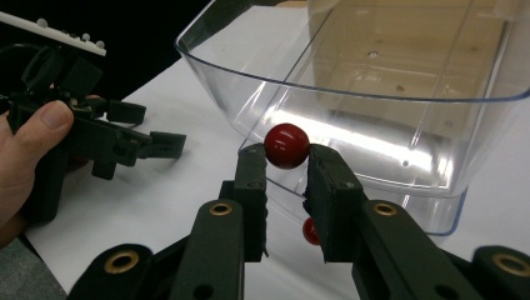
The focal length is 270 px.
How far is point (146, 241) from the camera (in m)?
0.215
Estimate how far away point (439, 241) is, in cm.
17.0
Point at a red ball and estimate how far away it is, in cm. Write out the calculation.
Location: (285, 143)
Edges: (264, 145), (309, 145)
Size in the image = 309 - 264 = 45 px
Physical size ~ 1.9 cm
Distance = focal length * physical size / size in the image = 270 * 1.9 / 45 = 11.4 cm
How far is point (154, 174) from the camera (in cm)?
26.5
